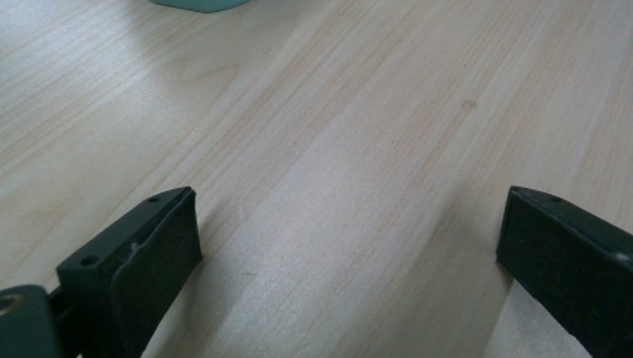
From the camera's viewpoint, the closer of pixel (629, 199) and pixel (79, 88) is pixel (629, 199).
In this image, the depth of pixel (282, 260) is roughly 3.9 inches.
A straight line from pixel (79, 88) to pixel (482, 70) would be 6.5 inches long.
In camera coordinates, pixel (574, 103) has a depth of 5.0 inches.
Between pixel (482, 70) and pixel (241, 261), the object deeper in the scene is pixel (482, 70).
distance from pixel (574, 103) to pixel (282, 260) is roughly 5.0 inches
